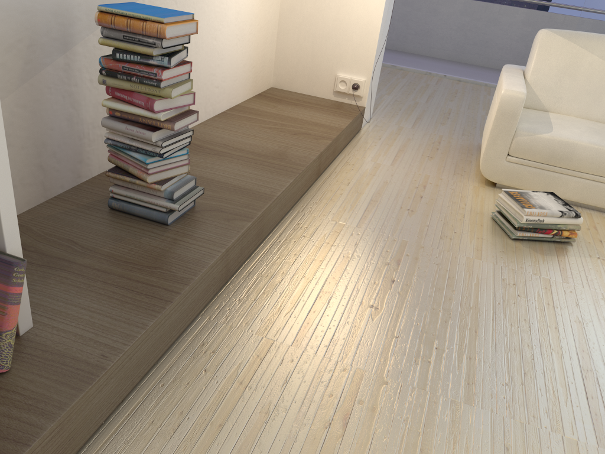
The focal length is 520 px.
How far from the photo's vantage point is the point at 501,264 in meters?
2.27

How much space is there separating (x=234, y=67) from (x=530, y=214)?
73.3 inches

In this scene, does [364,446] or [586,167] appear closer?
[364,446]

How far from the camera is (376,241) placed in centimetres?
230

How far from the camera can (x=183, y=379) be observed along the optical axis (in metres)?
1.45

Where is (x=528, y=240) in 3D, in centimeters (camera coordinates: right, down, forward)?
(108, 7, 251)

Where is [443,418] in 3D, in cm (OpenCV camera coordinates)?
(39, 53, 145)

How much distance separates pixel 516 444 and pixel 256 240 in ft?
3.74

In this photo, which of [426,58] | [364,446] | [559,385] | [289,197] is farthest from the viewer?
[426,58]

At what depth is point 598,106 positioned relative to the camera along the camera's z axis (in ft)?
10.5

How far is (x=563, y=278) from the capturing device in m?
2.23

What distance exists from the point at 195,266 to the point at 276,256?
0.49m

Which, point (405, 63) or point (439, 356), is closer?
point (439, 356)

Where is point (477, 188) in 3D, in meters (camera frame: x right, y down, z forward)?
(1.01, -0.22, 3.02)

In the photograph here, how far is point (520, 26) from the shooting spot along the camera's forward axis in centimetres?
641

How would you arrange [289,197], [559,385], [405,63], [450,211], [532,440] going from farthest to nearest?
[405,63] > [450,211] > [289,197] > [559,385] > [532,440]

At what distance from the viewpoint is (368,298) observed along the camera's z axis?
6.28 ft

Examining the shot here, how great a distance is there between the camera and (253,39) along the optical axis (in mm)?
3303

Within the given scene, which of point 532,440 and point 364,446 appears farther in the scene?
point 532,440

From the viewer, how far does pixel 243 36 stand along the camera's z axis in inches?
124

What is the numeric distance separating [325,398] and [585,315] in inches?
45.7

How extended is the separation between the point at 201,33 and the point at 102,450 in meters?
2.08

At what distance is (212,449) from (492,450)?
73cm
